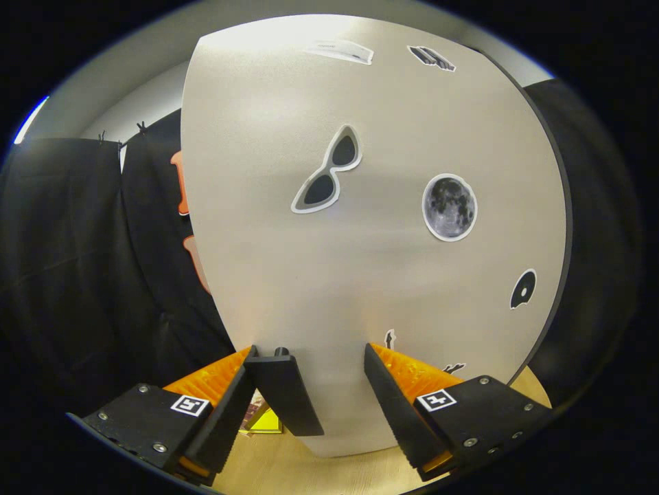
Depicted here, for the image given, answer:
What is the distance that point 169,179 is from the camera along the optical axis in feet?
2.04

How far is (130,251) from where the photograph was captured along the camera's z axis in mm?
635

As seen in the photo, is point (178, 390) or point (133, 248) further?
point (133, 248)

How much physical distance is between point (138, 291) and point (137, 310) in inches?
3.53

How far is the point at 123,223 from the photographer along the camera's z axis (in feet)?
2.02

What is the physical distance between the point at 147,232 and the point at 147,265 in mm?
150

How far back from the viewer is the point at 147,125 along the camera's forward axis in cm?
61.6

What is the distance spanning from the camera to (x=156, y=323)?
0.67m

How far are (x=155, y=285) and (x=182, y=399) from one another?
88.6 centimetres

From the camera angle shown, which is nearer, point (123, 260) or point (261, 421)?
point (261, 421)

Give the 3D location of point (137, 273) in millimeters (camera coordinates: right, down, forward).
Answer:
(-759, 112, 650)

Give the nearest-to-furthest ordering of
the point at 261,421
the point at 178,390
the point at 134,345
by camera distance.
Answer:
the point at 178,390 → the point at 261,421 → the point at 134,345

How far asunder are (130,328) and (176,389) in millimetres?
933

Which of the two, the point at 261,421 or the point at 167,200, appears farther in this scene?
the point at 167,200

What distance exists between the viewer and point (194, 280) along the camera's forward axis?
681 mm

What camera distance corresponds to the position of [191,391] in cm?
7.3

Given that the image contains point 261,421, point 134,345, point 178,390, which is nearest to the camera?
point 178,390

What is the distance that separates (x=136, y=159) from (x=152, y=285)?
0.62m

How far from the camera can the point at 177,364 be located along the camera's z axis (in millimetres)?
686

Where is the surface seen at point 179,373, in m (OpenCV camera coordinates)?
(-0.653, 0.638, 0.676)

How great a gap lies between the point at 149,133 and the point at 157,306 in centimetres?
86.4

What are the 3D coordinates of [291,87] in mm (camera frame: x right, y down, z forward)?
(-20, -112, 102)

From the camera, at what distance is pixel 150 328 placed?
0.65 m
